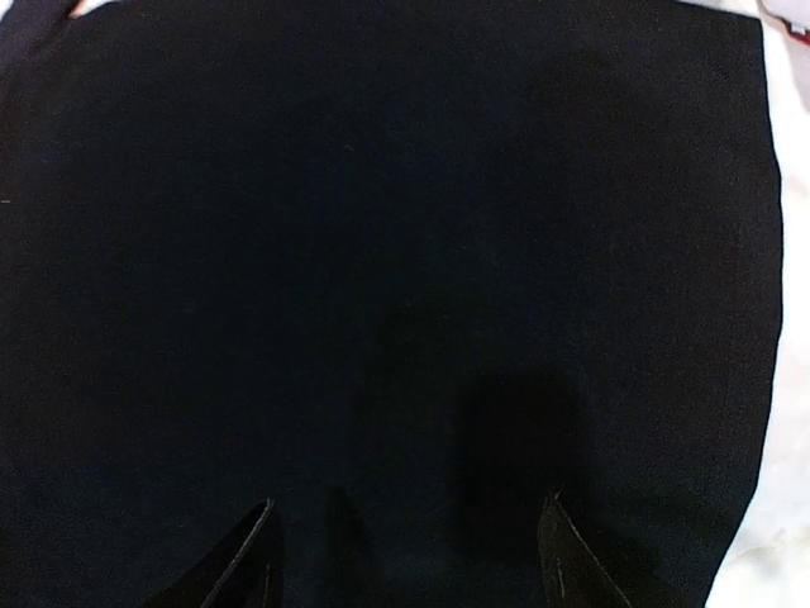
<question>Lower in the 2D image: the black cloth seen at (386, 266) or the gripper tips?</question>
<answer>the gripper tips</answer>
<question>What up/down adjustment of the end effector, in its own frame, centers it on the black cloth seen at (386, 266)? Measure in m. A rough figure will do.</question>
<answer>up by 0.04</answer>
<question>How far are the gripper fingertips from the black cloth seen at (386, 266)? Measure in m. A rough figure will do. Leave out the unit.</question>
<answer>0.08</answer>
